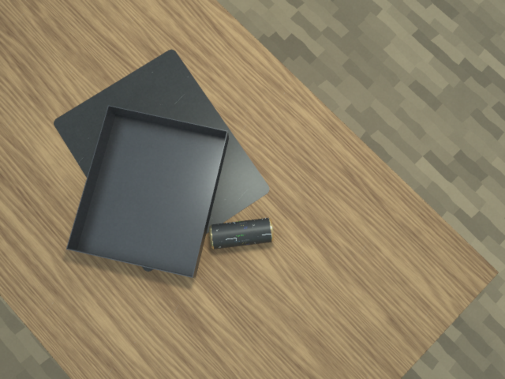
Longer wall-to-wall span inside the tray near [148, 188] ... 31.7 centimeters
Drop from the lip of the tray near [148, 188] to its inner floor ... 5.5 centimeters
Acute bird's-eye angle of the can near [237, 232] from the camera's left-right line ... 7 deg
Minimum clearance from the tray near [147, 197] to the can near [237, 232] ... 0.6 centimeters
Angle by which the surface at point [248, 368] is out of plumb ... 90 deg
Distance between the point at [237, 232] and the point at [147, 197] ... 22.4 centimeters
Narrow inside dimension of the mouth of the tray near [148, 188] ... 26.6 centimeters
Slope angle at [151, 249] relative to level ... 0 deg
